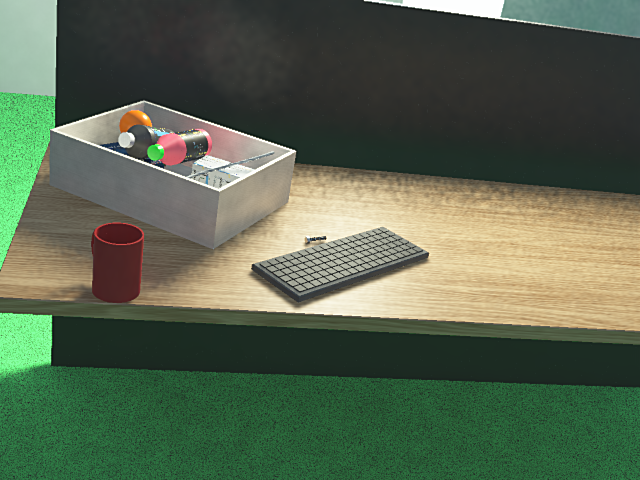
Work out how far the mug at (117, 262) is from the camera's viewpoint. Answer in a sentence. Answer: The distance between the camera and the mug at (117, 262) comes out to 1.28 m.
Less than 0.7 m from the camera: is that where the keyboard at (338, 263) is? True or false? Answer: False.
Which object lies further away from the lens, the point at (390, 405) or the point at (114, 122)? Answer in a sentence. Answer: Of the pair the point at (390, 405) and the point at (114, 122), the one farther out is the point at (390, 405).
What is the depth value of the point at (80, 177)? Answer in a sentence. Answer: Along the camera's viewing axis, the point at (80, 177) is 1.62 m out.
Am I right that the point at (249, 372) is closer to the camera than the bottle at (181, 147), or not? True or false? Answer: False.
